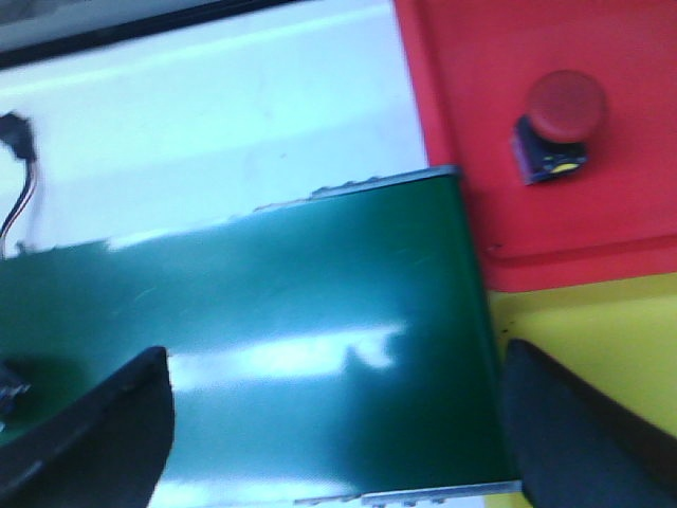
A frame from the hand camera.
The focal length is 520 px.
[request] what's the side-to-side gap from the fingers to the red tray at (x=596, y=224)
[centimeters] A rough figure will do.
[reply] Right: 15 cm
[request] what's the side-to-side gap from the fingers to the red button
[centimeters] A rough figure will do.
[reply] Right: 11 cm
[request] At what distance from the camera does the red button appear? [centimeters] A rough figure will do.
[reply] 26 cm
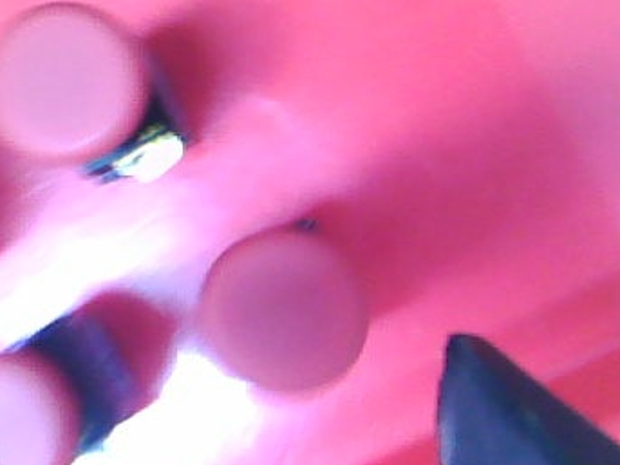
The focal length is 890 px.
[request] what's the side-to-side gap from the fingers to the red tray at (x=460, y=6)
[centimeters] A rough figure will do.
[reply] Right: 7 cm
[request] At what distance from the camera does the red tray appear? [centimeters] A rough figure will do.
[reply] 27 cm
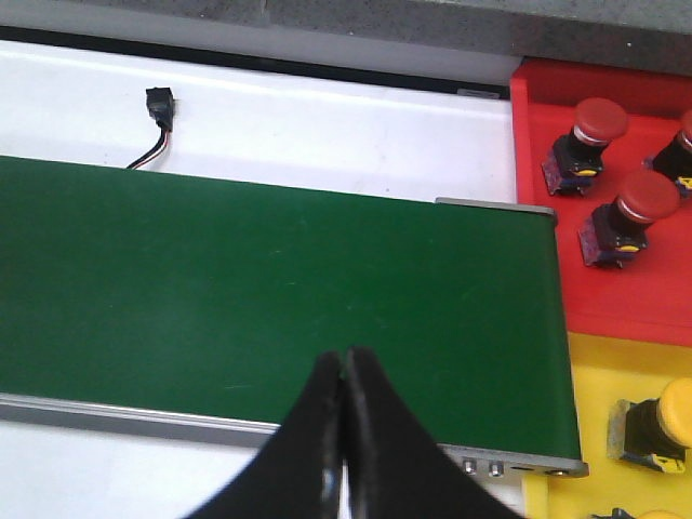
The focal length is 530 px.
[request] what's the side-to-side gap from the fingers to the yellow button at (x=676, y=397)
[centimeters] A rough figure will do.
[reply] Right: 17 cm
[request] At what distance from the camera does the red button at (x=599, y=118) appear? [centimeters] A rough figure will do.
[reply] 37 cm
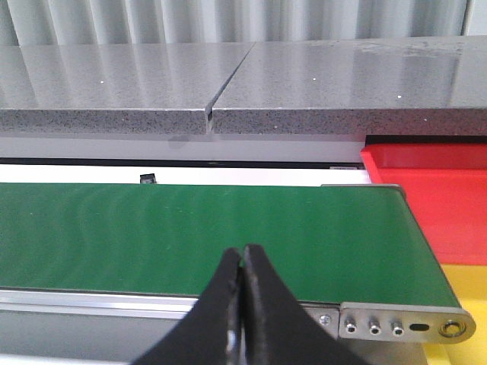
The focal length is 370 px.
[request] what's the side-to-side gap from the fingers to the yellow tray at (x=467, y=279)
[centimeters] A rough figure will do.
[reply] Right: 19 cm
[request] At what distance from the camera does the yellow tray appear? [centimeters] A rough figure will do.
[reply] 32 cm
